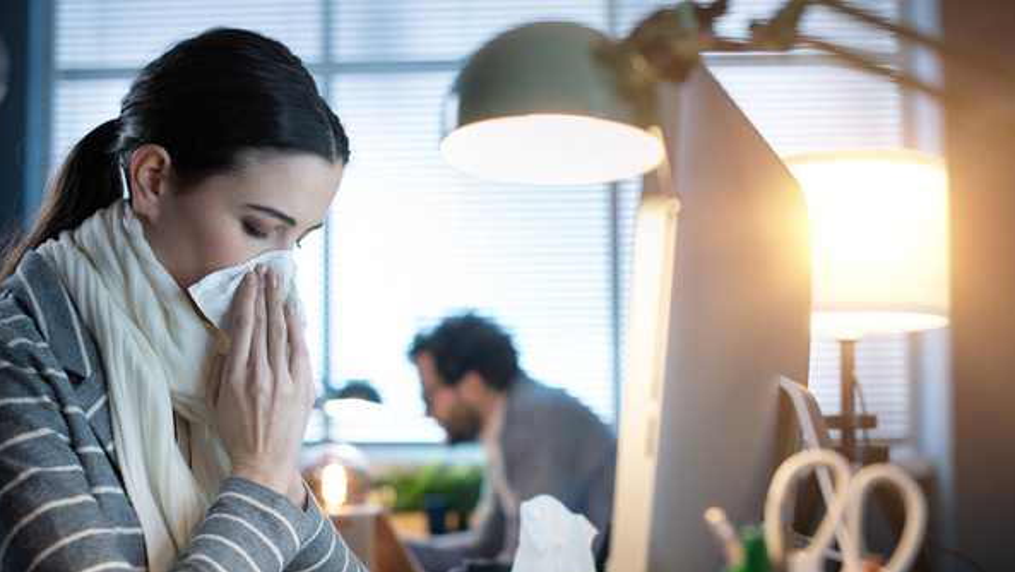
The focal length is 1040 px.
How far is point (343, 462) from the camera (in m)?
2.869
